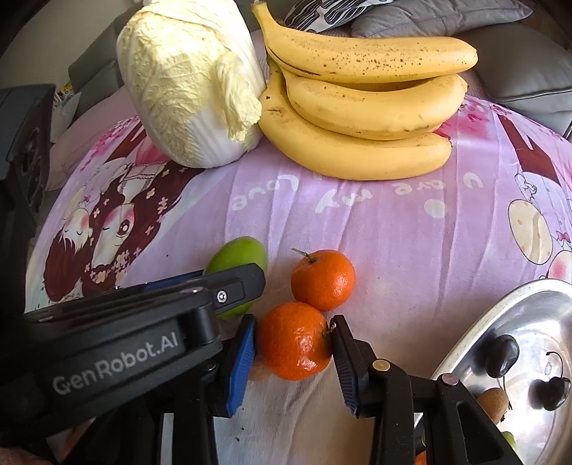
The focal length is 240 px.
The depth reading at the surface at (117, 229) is 22.0 centimetres.
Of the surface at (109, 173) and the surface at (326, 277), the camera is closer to the surface at (326, 277).
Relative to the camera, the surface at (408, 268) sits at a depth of 13.3 centimetres.
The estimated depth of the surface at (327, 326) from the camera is 10.9 centimetres.
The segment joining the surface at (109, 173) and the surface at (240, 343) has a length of 34.4 centimetres.
